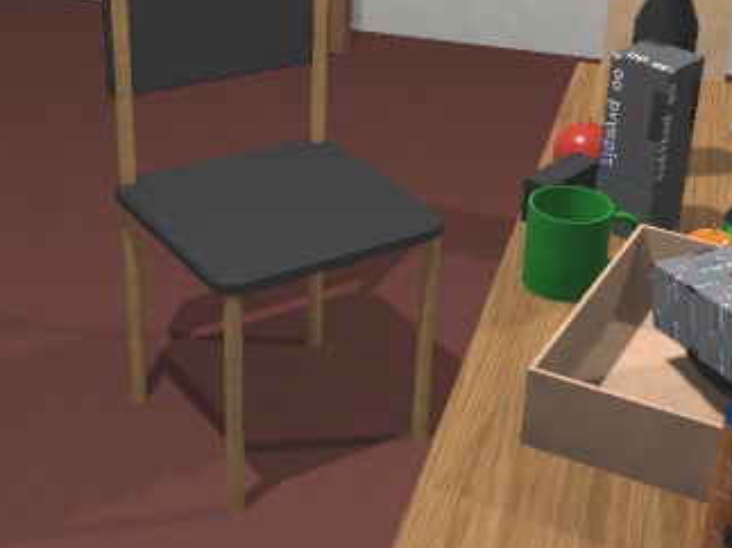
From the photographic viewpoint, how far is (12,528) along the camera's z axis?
2.28 metres

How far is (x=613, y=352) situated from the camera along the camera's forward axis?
48.72 inches

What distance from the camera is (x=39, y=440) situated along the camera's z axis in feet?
8.14

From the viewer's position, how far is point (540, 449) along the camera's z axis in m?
1.11
